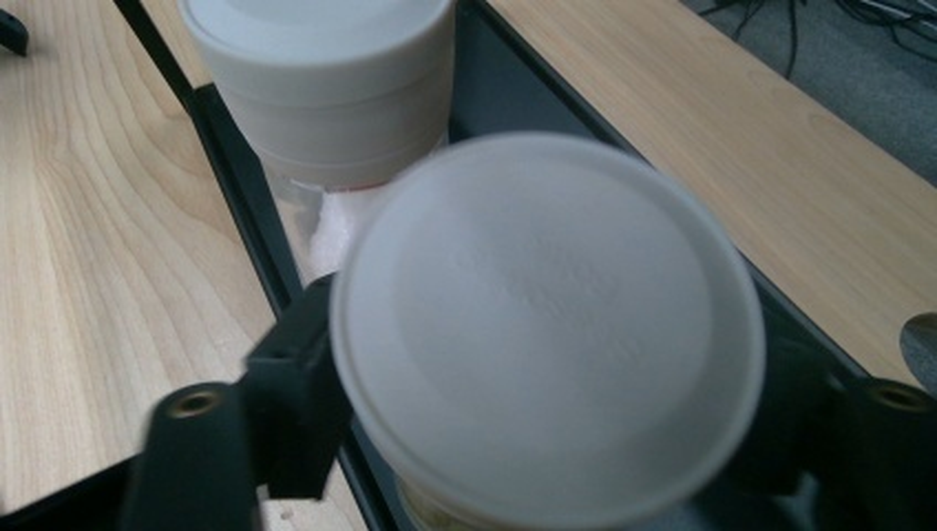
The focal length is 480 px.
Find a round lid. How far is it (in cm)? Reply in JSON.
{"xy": [295, 51], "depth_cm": 8.7}
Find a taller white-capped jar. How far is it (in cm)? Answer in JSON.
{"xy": [330, 69], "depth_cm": 8.8}
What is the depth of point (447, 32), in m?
0.10
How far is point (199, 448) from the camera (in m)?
0.06
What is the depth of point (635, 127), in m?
0.29
